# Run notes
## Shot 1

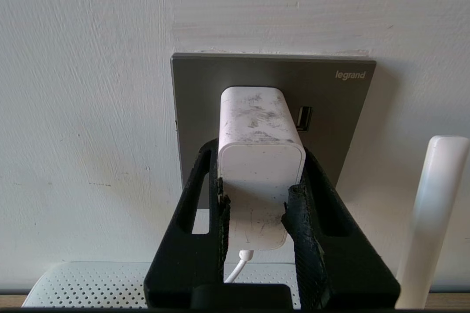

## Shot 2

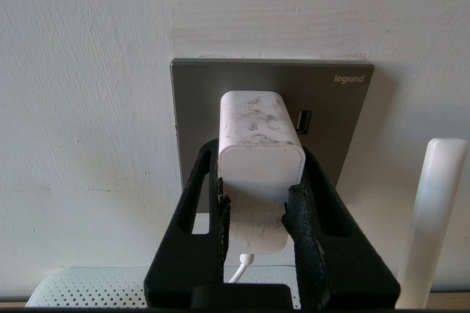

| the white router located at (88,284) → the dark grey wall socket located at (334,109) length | 200 millimeters |
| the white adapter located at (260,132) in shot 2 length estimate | 71 millimeters |
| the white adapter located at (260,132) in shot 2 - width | 30 millimeters |
